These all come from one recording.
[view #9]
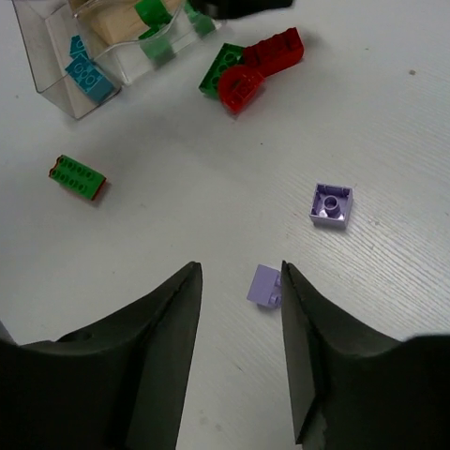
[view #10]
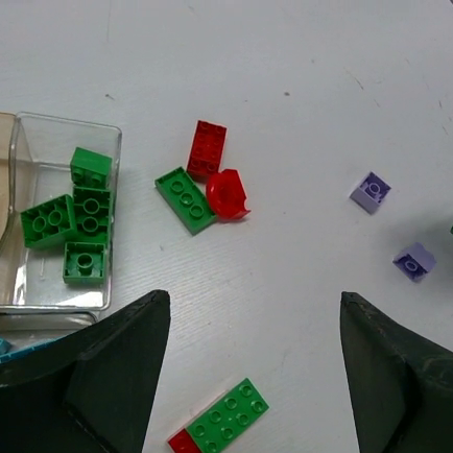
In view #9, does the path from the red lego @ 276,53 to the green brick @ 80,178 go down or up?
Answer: down
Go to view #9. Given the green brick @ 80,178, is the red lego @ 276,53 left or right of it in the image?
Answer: right
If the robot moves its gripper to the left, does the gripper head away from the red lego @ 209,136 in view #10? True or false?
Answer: false
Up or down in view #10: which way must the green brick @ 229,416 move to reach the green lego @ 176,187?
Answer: up
